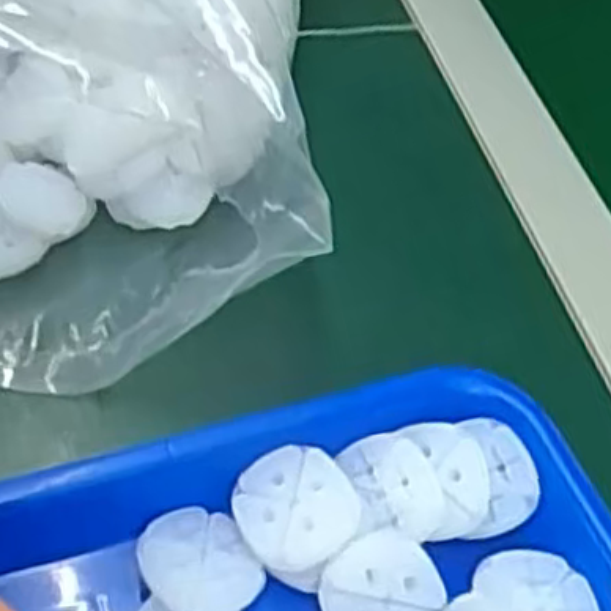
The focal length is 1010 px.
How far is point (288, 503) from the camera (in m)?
0.300
